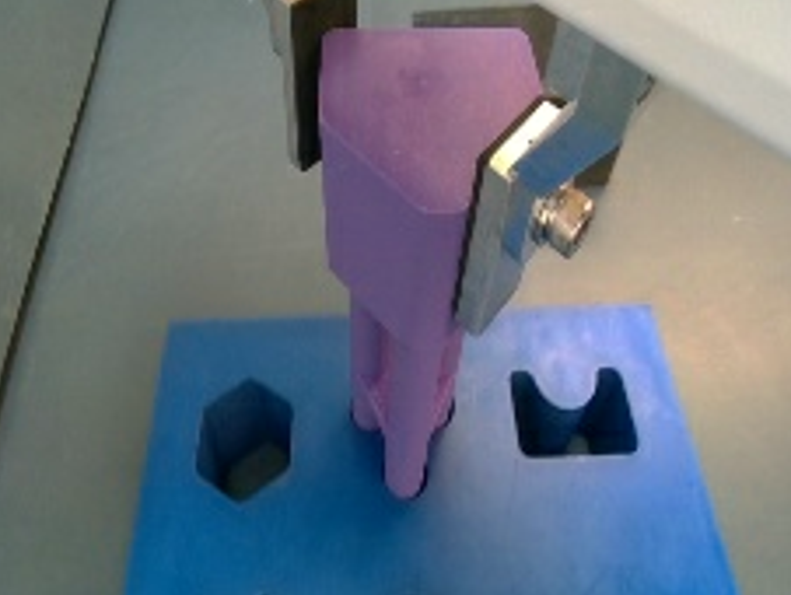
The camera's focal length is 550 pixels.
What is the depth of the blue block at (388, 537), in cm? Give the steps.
Physical size ≈ 22.5 cm
Opposite edges: (138, 537), (715, 537)
Size in pixels = 715 − 138 = 577 px
Distance = focal length × physical size / size in pixels = 550 × 22.5 / 577 = 21.4 cm
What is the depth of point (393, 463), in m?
0.207
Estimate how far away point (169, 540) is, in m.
0.214
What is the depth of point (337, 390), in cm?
24.1
